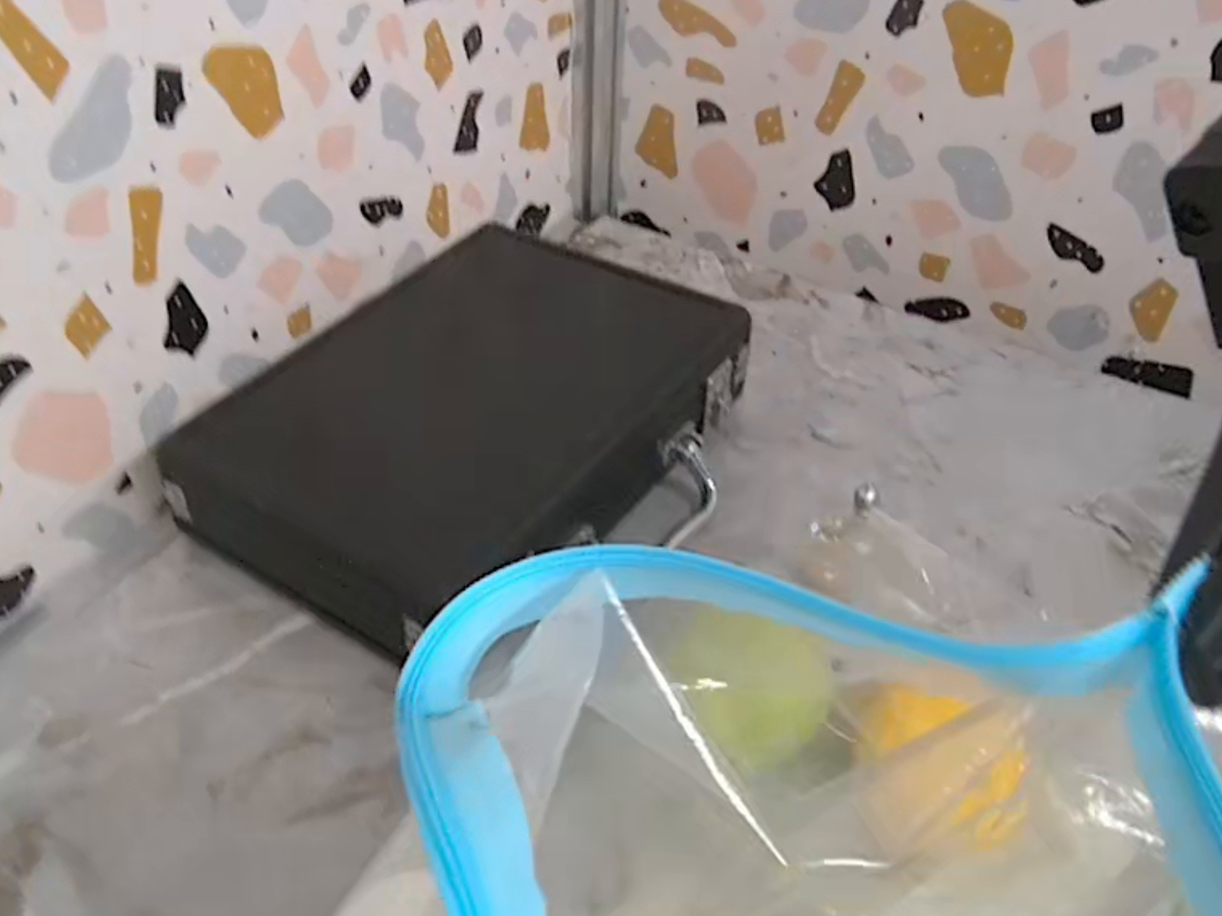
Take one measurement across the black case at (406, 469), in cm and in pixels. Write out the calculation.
Real size ~ 30.0 cm
Opposite edges: (253, 572), (679, 288)
Size in the image = sqrt((679 - 253)**2 + (572 - 288)**2) = 512 px
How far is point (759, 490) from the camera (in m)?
0.628
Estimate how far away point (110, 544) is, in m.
0.626
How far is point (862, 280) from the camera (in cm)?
82.8
